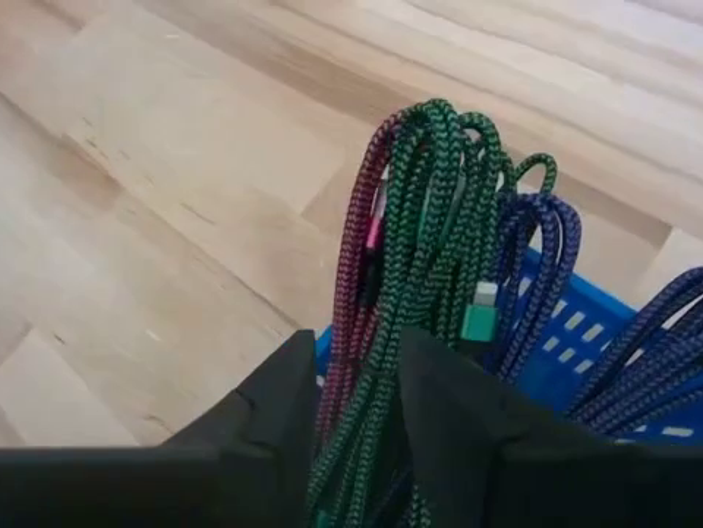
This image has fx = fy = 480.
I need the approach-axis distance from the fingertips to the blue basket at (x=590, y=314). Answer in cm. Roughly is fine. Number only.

4

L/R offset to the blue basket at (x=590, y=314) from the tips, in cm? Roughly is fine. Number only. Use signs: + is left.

-8

